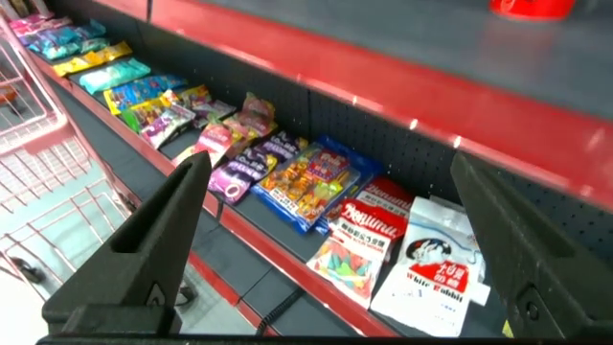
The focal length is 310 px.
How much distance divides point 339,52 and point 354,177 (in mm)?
452

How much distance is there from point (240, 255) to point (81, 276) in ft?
3.348

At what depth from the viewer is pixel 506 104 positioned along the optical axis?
191 millimetres

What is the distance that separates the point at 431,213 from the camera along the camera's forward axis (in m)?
0.576

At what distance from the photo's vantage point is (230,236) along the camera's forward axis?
43.29 inches

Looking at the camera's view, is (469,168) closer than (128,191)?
Yes

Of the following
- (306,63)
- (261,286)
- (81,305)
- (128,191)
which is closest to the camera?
(81,305)

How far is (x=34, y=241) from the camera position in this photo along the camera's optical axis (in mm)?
1175

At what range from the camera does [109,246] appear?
0.079m

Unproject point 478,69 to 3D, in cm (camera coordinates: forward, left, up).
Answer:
(20.9, -11.3, 7.0)

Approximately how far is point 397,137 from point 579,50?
1.341 ft

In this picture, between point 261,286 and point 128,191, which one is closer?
point 261,286

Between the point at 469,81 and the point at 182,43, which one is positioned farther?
the point at 182,43

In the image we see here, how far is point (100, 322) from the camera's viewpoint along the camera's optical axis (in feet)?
0.205

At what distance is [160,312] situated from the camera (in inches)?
2.59

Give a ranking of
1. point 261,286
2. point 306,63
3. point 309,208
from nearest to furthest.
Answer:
1. point 306,63
2. point 309,208
3. point 261,286

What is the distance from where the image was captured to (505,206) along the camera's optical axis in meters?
0.094

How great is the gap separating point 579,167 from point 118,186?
4.333ft

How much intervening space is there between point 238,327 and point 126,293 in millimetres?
1030

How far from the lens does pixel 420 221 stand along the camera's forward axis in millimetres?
572

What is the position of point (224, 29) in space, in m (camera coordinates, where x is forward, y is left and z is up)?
(0.326, 0.086, 0.151)

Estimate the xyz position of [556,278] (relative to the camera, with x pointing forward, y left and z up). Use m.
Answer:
(0.072, -0.056, -0.023)

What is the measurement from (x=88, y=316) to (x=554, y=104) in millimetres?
228
